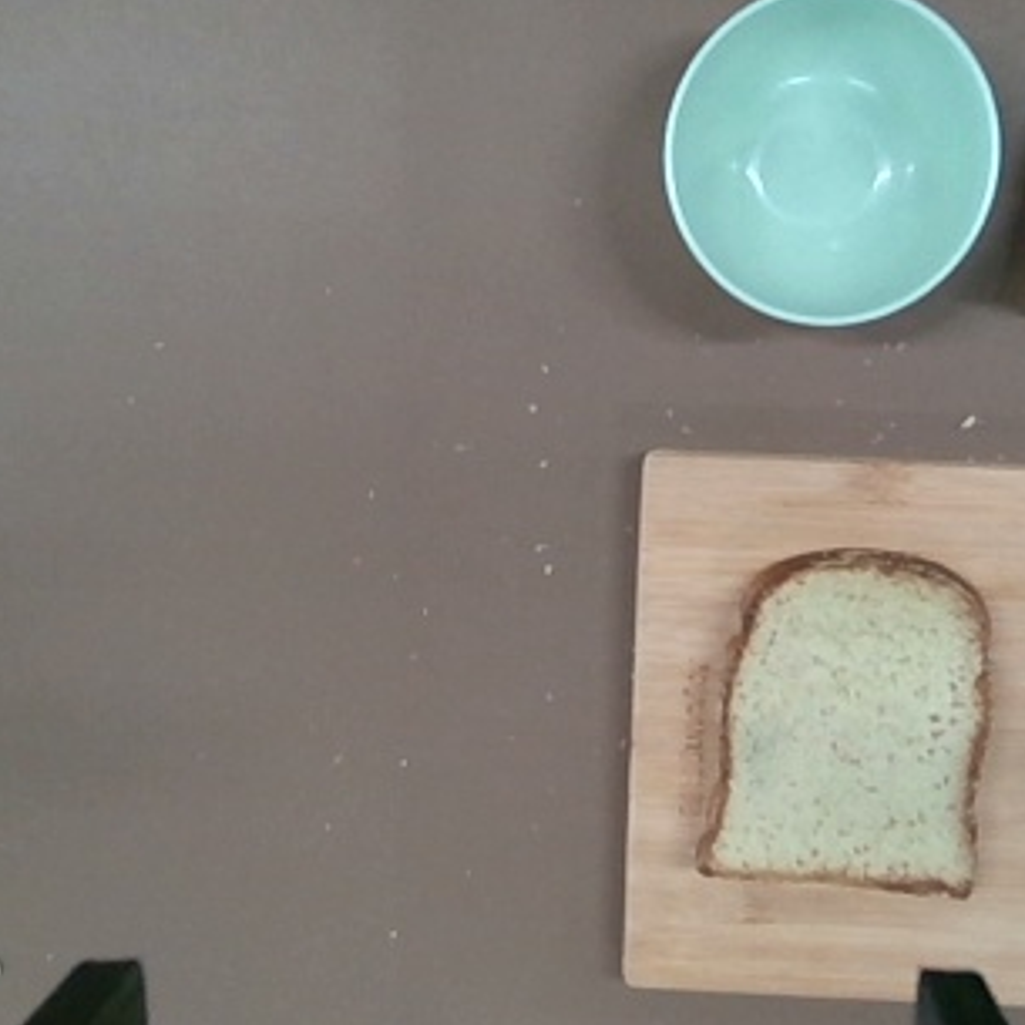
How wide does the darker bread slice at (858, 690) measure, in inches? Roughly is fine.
4 inches
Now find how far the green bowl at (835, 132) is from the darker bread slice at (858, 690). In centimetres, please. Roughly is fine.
22 centimetres
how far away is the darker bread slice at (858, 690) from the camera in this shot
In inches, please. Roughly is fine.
21 inches
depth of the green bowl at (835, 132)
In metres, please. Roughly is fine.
0.50 metres
